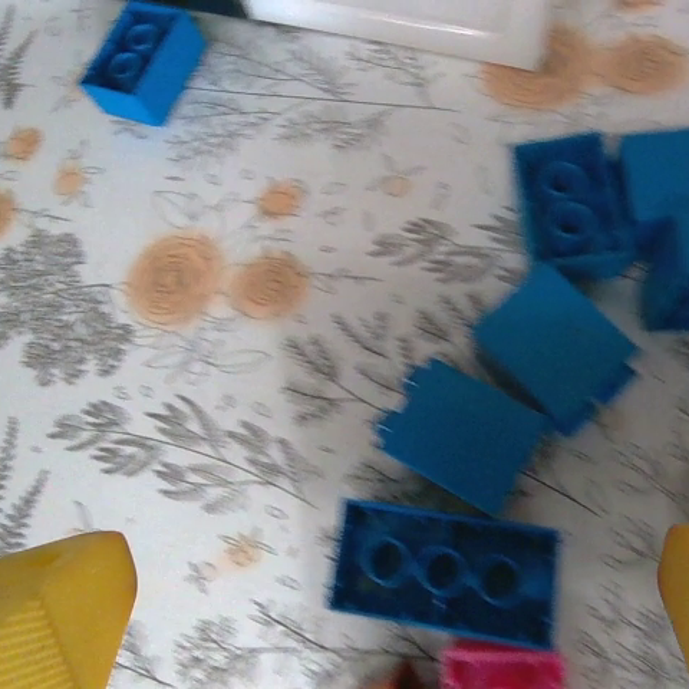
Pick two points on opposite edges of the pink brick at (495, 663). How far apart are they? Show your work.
Physical size ≈ 3.2 cm
Edges: (441, 663), (563, 663)
Apparent size = 563 − 441 = 122 px
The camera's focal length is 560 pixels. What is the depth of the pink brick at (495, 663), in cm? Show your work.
Depth = focal length × physical size ÷ apparent size = 560 × 3.2 ÷ 122 = 14.7 cm
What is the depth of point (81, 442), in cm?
21.3
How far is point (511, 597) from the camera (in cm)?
15.3
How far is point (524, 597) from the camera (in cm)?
15.4
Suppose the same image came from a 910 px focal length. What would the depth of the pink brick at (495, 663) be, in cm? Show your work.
Depth = focal length × physical size ÷ apparent size = 910 × 3.2 ÷ 122 = 23.9 cm
